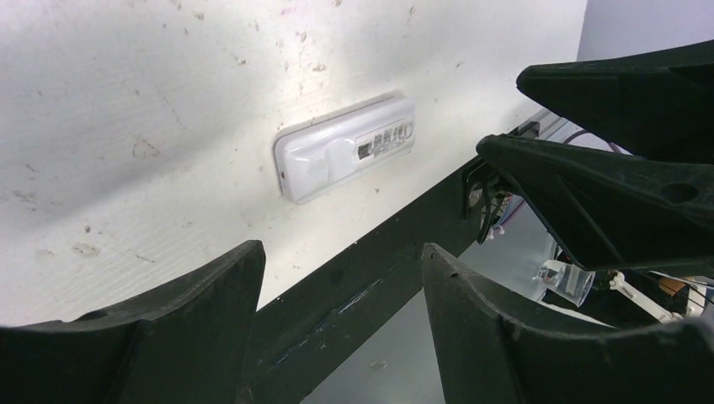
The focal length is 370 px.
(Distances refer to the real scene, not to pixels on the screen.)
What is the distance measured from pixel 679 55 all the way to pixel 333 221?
0.23m

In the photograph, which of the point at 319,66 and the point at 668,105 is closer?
the point at 668,105

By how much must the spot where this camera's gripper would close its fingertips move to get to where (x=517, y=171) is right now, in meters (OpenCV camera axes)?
(0.080, -0.033, 0.018)

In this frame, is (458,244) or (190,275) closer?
(190,275)

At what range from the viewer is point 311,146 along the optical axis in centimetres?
24.1

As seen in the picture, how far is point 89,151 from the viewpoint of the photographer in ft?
0.57

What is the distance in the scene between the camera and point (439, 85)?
348mm

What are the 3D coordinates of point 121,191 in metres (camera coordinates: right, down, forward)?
(-0.122, -0.008, 0.188)

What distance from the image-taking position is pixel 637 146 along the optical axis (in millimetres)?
183

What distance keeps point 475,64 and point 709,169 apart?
0.29 metres

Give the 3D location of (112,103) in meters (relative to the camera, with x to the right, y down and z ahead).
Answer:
(-0.116, -0.050, 0.173)

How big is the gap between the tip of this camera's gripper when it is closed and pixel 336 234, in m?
0.17

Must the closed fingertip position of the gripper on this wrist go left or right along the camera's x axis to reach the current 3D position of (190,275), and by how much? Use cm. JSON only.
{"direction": "left", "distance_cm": 4.1}

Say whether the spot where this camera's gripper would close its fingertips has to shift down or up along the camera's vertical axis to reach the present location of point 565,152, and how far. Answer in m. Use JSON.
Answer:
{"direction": "up", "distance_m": 0.039}

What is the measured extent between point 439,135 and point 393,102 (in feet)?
0.33

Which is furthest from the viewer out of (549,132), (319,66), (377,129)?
(549,132)

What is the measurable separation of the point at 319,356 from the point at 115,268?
0.21m

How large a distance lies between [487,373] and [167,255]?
0.650ft

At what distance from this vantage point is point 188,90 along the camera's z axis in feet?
0.64

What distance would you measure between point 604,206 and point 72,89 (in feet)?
0.77

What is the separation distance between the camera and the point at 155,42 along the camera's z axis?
0.18 m

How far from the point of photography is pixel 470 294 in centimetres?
9.0

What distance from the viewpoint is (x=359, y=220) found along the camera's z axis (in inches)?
13.03

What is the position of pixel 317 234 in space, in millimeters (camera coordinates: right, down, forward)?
(-30, 23, 300)

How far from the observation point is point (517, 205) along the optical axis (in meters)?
0.60

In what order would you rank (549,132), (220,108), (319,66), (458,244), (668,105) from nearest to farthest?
(668,105), (220,108), (319,66), (458,244), (549,132)
